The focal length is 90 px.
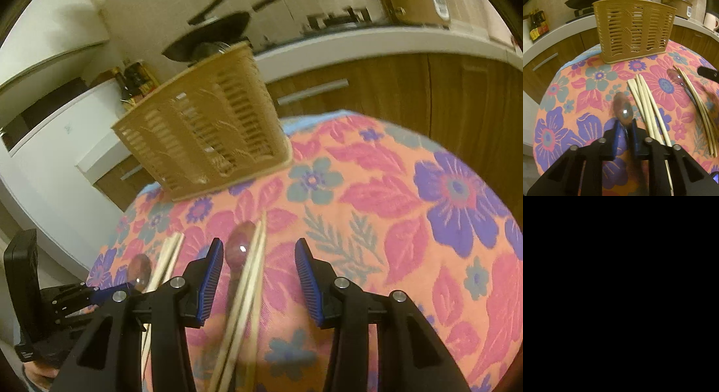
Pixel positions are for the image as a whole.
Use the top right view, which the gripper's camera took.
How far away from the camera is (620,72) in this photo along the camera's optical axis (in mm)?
187

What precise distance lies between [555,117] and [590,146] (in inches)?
4.61

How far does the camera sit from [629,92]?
15.8cm

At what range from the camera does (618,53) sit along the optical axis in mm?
189

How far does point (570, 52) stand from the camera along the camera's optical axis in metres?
0.298

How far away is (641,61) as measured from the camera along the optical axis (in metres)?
0.204

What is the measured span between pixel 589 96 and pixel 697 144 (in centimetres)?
20.7

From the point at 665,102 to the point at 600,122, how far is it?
11.1 centimetres

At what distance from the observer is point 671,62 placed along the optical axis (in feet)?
0.667

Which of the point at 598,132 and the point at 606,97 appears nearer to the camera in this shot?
the point at 598,132

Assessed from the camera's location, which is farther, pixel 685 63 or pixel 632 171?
pixel 685 63

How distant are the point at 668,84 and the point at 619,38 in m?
0.134

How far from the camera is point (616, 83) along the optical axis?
0.171 m

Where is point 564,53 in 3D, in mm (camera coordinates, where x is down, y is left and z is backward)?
(-178, 227, -288)

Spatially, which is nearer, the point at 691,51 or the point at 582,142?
the point at 582,142

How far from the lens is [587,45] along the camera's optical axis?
0.312 m

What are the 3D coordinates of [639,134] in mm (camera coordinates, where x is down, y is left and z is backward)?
(38, -19, -89)
